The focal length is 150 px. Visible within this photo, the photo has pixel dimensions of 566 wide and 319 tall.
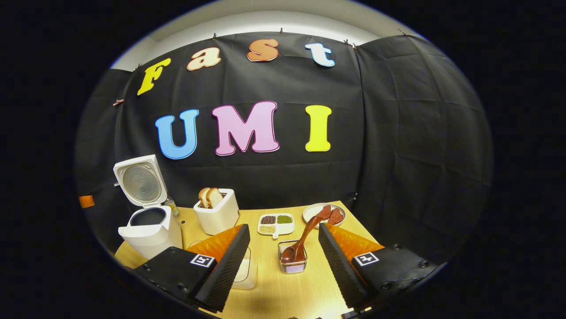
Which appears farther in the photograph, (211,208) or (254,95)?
(254,95)

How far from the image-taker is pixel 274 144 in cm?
76.6

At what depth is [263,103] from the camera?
708 mm

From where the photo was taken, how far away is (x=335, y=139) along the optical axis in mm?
821

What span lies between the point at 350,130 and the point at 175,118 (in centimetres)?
109.7

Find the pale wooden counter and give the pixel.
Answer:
[309,293]

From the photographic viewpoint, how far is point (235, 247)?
91 millimetres

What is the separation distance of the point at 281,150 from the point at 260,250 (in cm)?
57.1

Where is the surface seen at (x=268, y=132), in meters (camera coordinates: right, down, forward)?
(-0.086, -0.186, 0.747)

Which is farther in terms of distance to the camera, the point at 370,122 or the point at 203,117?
the point at 370,122

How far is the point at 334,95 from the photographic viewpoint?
30.15 inches

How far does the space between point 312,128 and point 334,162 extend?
28.1 cm

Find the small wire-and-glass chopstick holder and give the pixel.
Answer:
(293, 266)

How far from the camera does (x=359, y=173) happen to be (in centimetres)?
90.8

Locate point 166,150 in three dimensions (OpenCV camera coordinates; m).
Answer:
(-0.706, -0.083, 0.634)

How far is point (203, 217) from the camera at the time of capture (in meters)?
0.44

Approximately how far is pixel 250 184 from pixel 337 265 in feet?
2.47

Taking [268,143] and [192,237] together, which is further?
[268,143]

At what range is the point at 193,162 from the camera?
699 millimetres
